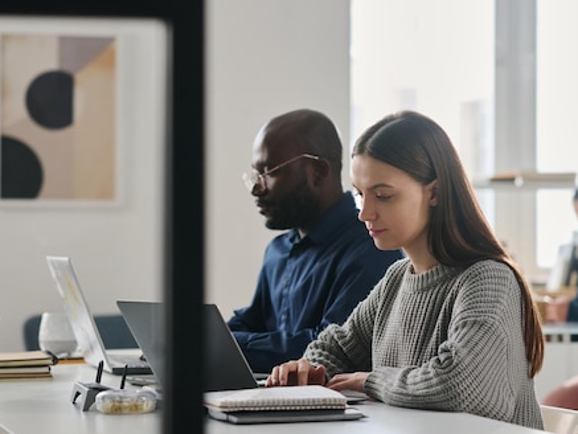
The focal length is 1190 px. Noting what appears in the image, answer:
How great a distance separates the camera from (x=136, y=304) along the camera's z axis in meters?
2.43

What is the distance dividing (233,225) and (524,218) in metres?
1.46

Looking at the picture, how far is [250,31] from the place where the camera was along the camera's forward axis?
5.32 metres

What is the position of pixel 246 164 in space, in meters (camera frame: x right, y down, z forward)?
(-0.19, -0.23, 5.30)

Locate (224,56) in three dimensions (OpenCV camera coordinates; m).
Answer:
(-0.29, -0.72, 5.29)

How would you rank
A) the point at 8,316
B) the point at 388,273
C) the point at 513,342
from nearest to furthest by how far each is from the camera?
the point at 513,342 < the point at 388,273 < the point at 8,316

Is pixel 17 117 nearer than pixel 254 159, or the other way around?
pixel 254 159

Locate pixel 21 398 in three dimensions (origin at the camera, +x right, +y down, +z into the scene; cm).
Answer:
(-53, 36, 237)

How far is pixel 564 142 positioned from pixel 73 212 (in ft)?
7.76

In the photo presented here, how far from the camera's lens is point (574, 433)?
224 cm

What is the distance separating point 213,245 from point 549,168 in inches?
71.4

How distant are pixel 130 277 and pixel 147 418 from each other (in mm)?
3210

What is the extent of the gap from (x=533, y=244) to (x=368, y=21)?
4.38ft

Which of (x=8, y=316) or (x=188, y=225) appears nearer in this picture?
(x=188, y=225)

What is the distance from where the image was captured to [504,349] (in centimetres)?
216

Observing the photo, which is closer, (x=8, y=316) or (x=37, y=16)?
(x=37, y=16)

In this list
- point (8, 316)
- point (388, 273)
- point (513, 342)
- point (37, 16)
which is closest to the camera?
point (37, 16)

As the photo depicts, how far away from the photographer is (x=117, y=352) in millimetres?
3475

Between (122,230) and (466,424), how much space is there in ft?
11.1

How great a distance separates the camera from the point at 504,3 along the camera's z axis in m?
5.73

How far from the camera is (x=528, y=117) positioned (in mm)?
5770

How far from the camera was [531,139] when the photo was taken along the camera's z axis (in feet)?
19.0

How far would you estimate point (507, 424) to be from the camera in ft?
6.43
